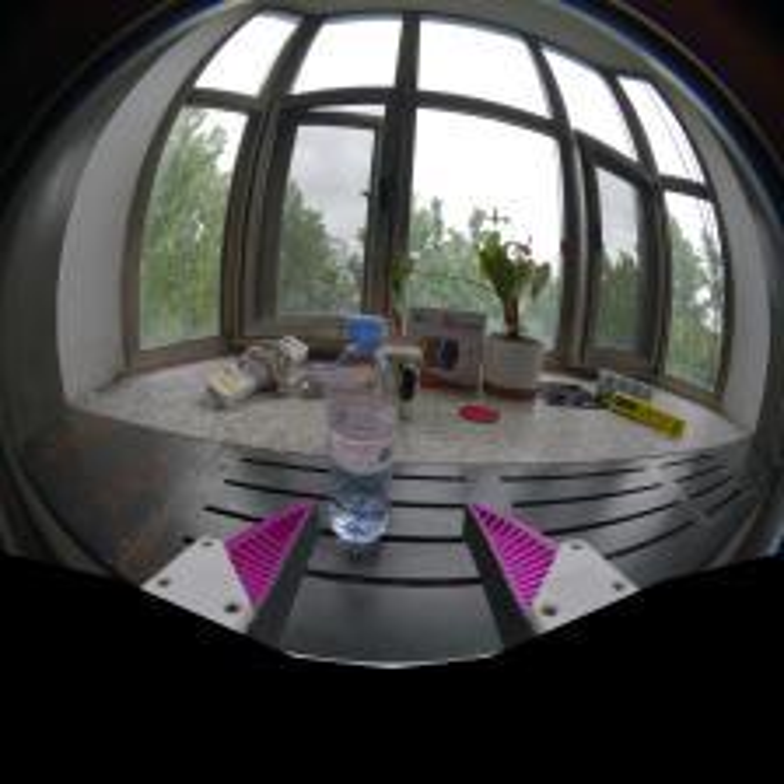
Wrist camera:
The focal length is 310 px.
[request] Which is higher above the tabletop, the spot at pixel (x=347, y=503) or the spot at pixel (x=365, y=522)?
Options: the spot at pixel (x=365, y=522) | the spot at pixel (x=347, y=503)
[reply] the spot at pixel (x=347, y=503)
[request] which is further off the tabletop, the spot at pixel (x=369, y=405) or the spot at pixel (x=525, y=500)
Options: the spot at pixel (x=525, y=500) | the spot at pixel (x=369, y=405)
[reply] the spot at pixel (x=369, y=405)
